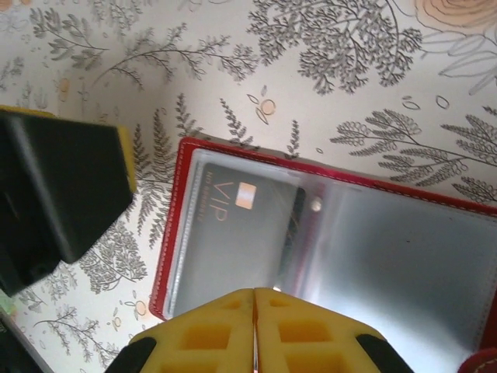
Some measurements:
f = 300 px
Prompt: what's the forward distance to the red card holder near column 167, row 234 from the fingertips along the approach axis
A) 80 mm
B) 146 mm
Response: A)

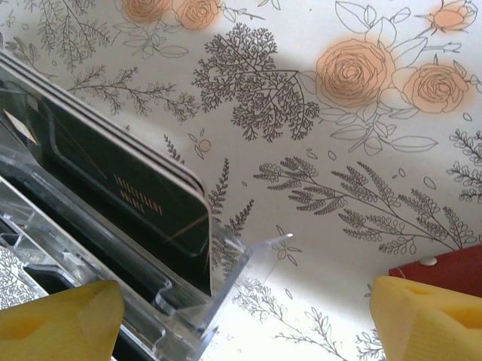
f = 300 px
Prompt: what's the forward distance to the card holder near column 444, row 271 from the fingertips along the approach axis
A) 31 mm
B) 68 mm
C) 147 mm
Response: A)

